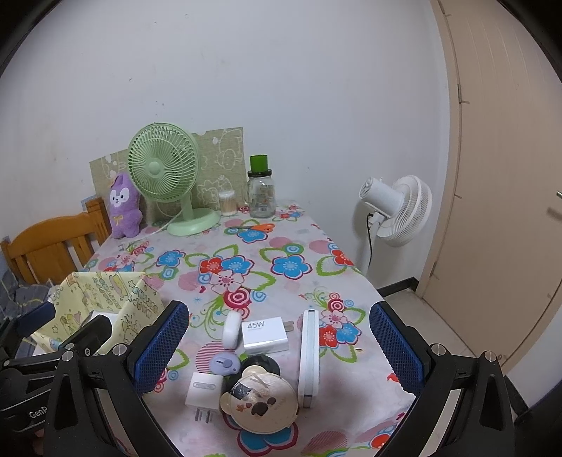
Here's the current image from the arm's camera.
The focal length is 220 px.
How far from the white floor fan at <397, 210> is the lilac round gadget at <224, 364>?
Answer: 73 cm.
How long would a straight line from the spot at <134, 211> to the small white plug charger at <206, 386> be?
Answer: 61 cm.
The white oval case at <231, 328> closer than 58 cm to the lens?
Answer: Yes.
